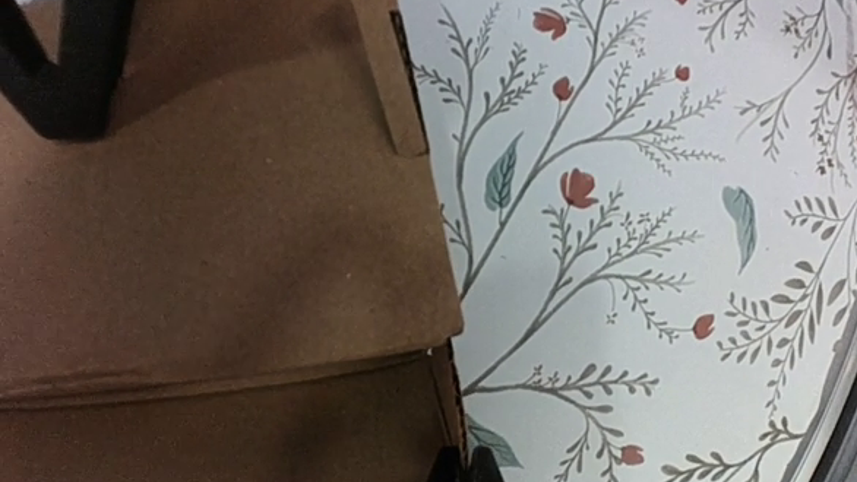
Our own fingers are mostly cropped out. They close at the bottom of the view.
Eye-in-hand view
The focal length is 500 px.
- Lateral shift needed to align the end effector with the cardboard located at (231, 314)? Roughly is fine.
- Left 4 cm.
